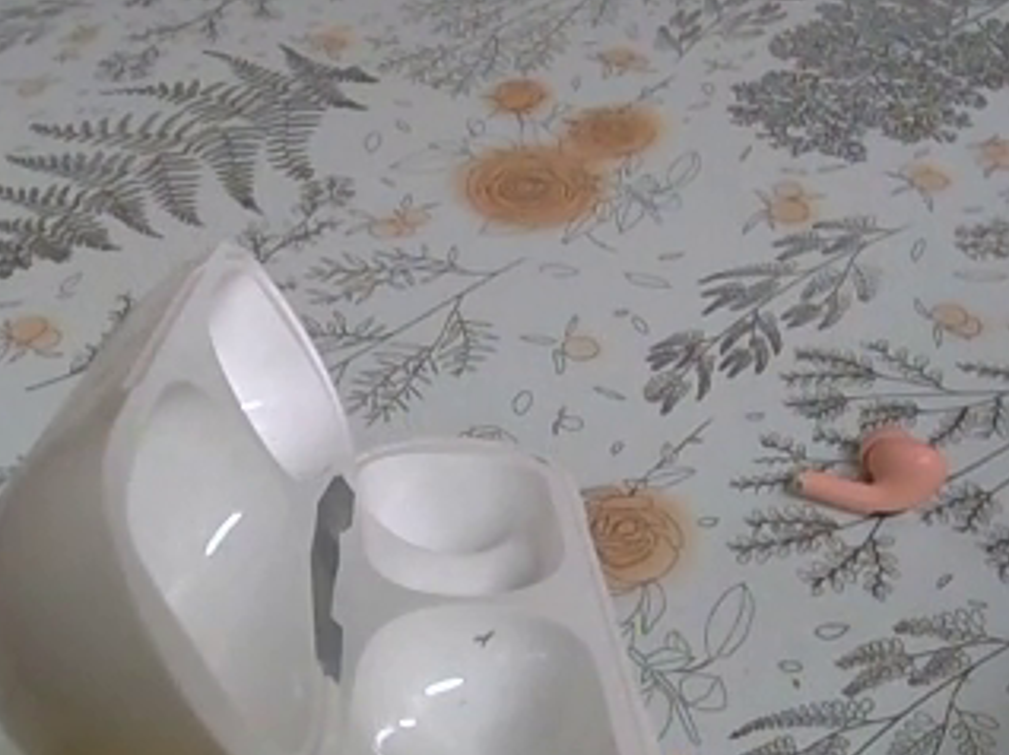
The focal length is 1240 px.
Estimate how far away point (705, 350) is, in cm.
32.1
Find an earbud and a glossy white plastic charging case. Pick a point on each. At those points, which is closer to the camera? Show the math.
Earbud: pixel (909, 471), depth ≈ 27.1 cm
Glossy white plastic charging case: pixel (236, 613), depth ≈ 6.9 cm
Comparison: 6.9 < 27.1
Answer: glossy white plastic charging case
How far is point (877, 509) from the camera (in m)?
0.274
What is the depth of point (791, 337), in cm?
32.4
